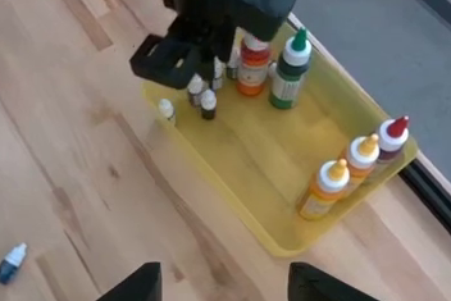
Which would be the incorrect pick if the instruction was 'take the one on the right in this view', the red cap at column 396, row 127 or the green-capped bottle at column 294, row 60?
the green-capped bottle
If the white cap at column 209, row 96 should be pushed away from the green-capped bottle at column 294, row 60, do the fingers go on its left or right side in the camera image?
right
Is the red cap at column 396, row 127 neither right of the centre nor in the exact middle of the photo?
no
